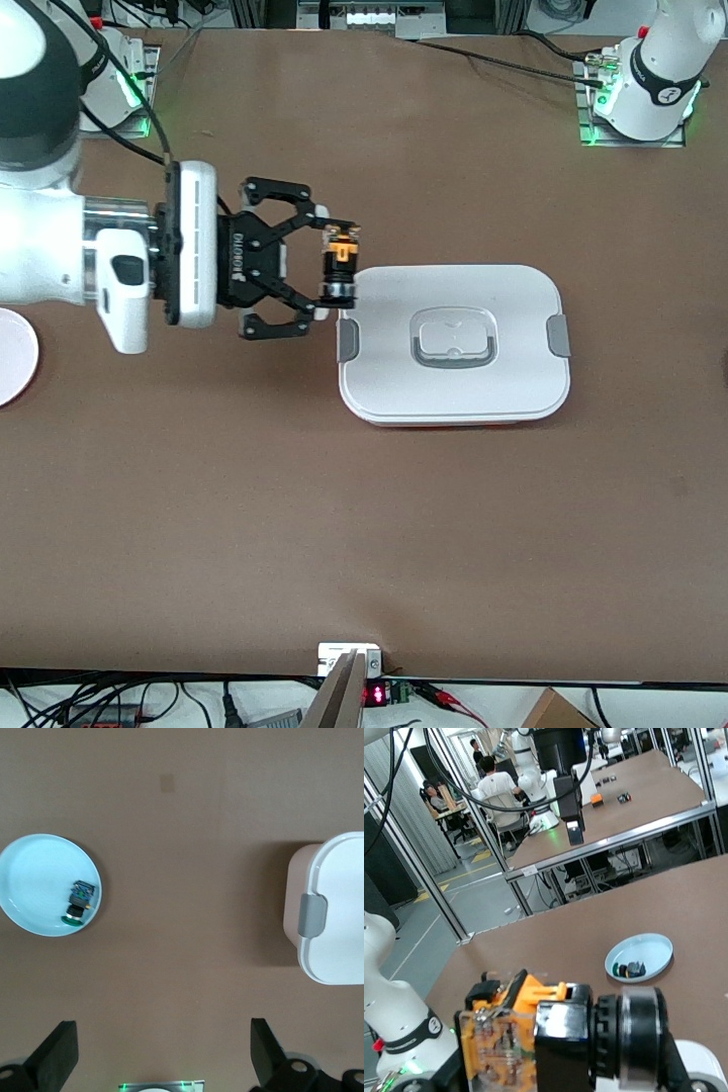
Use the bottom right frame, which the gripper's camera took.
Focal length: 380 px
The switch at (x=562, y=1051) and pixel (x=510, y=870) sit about 2.058 meters from each other.
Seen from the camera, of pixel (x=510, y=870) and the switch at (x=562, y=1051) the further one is pixel (x=510, y=870).
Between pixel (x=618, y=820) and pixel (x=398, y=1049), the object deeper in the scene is pixel (x=618, y=820).
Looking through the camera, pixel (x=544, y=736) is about 0.532 meters away.
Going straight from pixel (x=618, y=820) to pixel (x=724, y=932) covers 1.394 meters.
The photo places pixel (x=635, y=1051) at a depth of 0.109 meters.
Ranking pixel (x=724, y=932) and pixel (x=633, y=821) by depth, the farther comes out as pixel (x=633, y=821).
